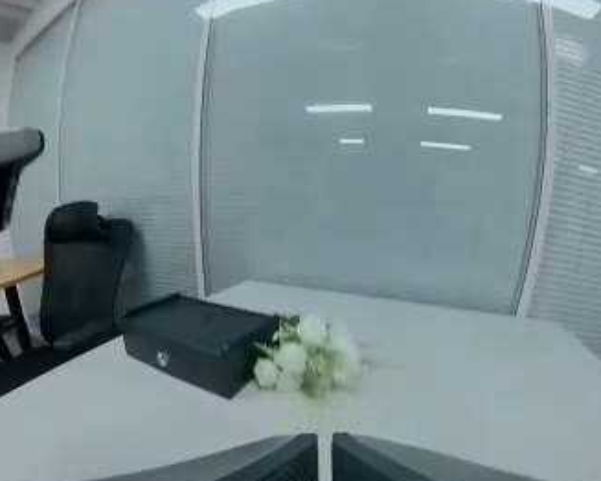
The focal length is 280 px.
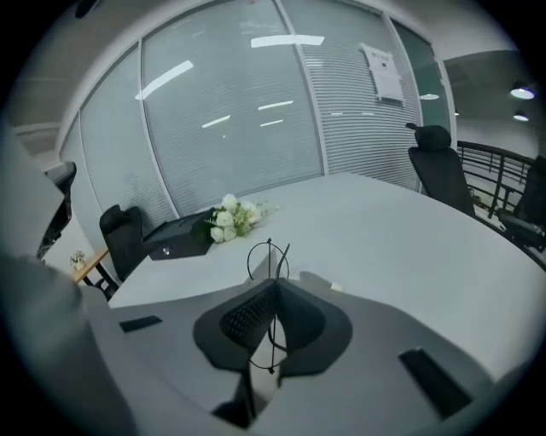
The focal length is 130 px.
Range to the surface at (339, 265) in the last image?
0.187 m

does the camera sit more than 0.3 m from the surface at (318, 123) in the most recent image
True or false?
true

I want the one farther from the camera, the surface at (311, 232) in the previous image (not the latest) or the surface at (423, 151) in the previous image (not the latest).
the surface at (311, 232) in the previous image (not the latest)

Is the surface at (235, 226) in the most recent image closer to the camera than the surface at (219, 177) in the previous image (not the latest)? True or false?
true

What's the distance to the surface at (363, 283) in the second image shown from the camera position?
0.146 m

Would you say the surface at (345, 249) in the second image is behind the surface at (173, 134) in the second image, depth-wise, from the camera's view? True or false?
false

